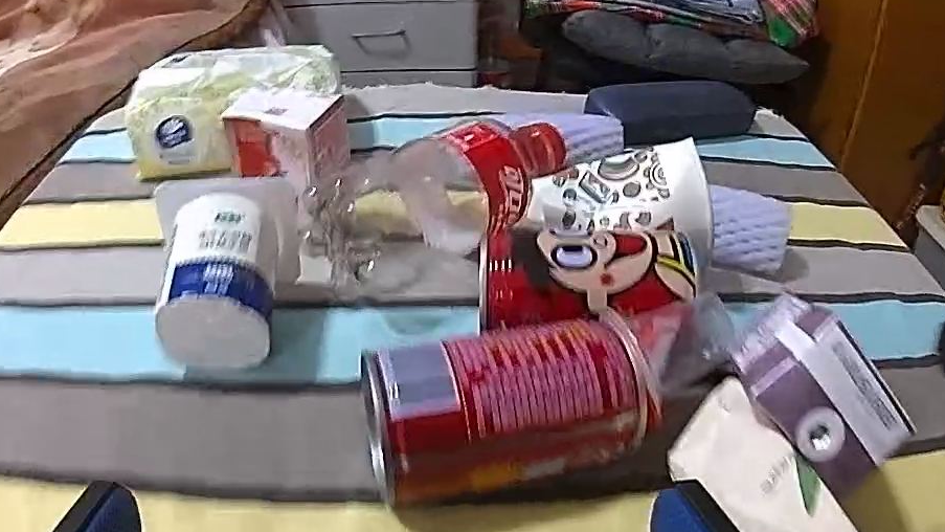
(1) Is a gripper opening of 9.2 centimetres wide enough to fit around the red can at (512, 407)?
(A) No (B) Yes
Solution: B
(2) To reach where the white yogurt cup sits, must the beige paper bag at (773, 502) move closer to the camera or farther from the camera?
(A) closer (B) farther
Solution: B
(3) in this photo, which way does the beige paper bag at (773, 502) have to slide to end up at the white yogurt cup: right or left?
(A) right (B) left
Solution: B
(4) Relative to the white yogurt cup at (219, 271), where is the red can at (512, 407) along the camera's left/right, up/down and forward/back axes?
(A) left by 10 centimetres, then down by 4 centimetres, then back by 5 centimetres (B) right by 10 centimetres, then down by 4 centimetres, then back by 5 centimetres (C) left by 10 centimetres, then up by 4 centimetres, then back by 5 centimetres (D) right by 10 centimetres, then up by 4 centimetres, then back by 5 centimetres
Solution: B
